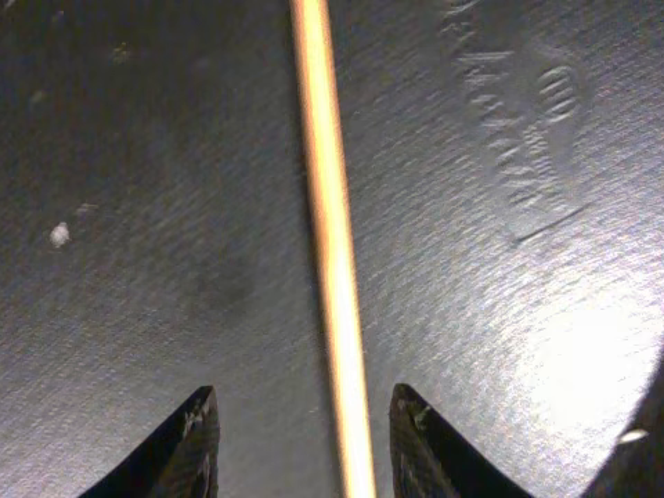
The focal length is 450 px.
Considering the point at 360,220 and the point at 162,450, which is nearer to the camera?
the point at 162,450

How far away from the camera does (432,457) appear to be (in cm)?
6.5

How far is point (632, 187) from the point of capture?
5.59 inches

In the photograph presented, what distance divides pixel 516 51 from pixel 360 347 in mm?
97

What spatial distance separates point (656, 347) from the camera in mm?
152

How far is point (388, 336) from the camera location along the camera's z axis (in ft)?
0.457

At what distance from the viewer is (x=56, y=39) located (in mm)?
113

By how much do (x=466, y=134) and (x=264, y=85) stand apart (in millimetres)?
59

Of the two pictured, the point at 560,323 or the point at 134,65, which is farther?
the point at 560,323

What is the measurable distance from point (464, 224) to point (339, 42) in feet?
0.208

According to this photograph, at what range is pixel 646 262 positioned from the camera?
5.78 inches

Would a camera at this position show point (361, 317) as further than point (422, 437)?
Yes

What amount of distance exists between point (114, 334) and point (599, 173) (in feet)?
0.501

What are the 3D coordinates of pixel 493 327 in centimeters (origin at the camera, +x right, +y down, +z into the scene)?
(5.0, 2.5, 14.3)

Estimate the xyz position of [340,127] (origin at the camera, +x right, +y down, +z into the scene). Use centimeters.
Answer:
(0.2, -3.4, 12.7)

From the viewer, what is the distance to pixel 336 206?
5.03 inches

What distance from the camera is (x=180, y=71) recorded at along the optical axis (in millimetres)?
119

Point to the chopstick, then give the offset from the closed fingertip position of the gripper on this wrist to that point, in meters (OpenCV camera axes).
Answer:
(328, 235), offset (0.005, -0.038, 0.034)
